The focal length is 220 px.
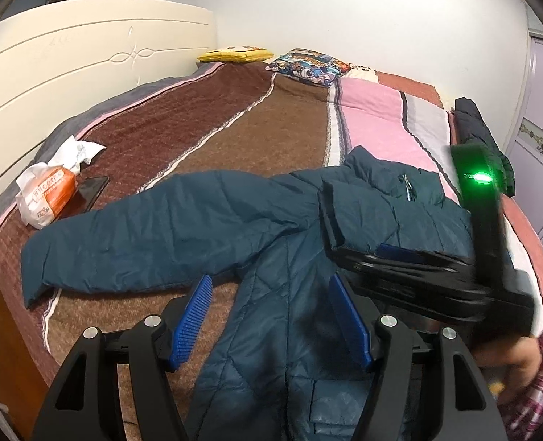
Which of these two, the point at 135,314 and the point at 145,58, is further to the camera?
the point at 145,58

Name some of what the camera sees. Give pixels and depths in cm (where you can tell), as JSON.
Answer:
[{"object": "dark garment", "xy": [477, 129]}, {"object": "dark flat slab", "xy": [89, 191], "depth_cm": 32.7}, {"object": "cream headboard", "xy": [71, 67]}, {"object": "dark teal puffer jacket", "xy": [162, 231], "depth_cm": 24.6}]

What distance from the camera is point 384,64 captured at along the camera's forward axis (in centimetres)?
109.8

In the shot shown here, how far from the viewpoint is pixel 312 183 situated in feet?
1.128

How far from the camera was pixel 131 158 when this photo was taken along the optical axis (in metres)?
0.406

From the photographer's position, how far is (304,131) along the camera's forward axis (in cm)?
59.8

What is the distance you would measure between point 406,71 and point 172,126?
4.988 feet

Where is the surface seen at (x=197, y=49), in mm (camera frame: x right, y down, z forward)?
(-468, -1085, 1062)

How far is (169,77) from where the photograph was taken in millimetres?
774

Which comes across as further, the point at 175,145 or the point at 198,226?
the point at 175,145

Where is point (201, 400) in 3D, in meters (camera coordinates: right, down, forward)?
(-0.059, 0.151, 0.136)

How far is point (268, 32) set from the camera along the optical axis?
1143 mm

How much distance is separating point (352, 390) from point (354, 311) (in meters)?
0.138

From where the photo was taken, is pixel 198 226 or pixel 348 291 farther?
pixel 198 226

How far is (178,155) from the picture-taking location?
16.90 inches

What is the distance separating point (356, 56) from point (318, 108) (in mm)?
779

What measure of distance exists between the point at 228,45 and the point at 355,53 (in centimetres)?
89.8

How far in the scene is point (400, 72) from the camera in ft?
3.585
